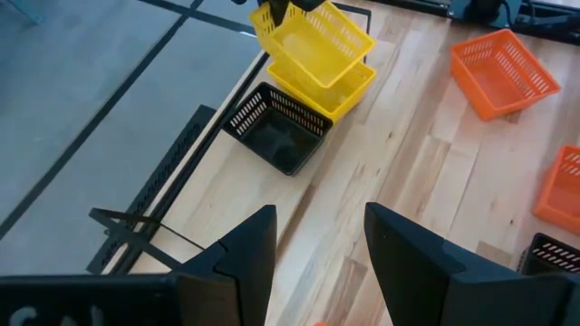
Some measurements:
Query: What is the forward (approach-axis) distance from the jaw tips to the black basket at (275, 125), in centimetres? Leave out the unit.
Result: 44.3
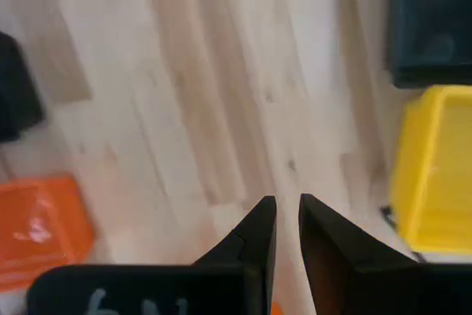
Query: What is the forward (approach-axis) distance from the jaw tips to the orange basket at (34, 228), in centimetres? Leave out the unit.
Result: 18.4
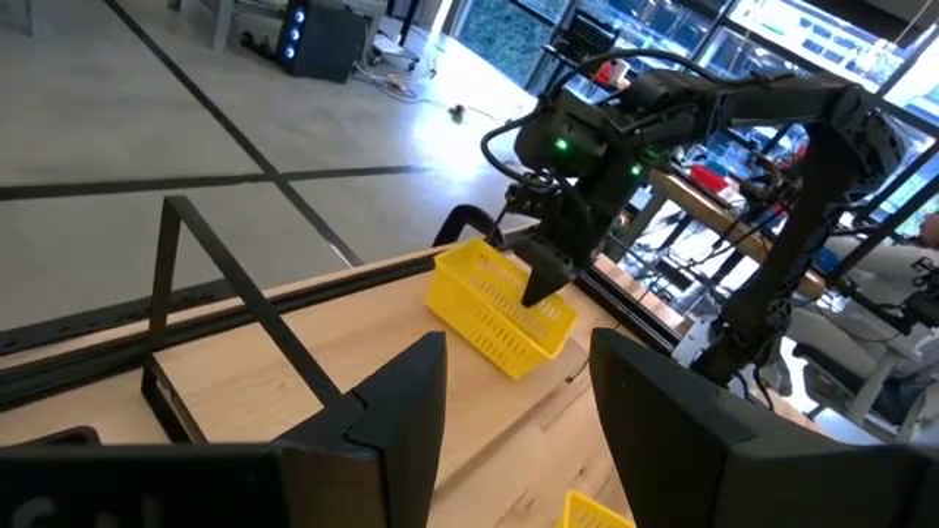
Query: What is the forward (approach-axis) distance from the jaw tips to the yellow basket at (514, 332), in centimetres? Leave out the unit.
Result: 32.3
